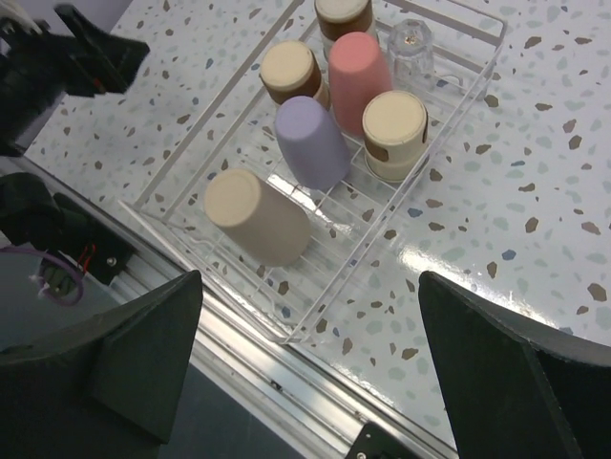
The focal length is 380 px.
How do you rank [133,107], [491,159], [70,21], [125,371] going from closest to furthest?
[125,371], [70,21], [491,159], [133,107]

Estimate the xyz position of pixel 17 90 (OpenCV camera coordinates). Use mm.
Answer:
(-311, -152, 390)

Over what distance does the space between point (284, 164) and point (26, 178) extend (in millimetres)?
346

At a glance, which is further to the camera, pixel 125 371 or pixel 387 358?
pixel 387 358

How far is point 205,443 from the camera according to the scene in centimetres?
46.9

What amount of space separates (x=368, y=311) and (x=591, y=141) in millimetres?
341

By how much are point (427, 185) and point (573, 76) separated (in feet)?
0.765

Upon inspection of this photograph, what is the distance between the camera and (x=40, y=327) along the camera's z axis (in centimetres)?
57.7

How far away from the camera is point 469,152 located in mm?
486

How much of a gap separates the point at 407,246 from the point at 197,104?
1.353 feet

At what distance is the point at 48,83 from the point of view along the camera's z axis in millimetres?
408

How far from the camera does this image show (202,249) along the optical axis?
21.52 inches

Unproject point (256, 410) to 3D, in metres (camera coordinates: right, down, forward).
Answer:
(-0.071, 0.218, 0.464)

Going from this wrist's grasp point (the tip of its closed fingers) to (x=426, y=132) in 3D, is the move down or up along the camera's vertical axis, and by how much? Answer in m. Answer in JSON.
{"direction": "up", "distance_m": 0.124}

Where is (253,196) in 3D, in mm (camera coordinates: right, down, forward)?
(-55, -36, 347)

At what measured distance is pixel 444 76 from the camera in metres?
0.522

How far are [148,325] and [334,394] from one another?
39.0 cm

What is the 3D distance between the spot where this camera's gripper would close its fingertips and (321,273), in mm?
345

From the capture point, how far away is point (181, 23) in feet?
2.227

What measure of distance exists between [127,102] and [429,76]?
0.515 meters

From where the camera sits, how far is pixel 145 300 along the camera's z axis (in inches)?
4.28

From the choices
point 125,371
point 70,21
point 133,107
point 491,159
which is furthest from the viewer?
point 133,107

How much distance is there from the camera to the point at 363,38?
0.388 metres

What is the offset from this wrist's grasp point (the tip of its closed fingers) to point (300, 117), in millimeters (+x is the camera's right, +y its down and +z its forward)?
(-12, -138, 232)

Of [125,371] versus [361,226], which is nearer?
[125,371]

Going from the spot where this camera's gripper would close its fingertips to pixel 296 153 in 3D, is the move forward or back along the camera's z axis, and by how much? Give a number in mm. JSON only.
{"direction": "forward", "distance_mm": 248}

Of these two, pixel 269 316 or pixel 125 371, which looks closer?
pixel 125 371
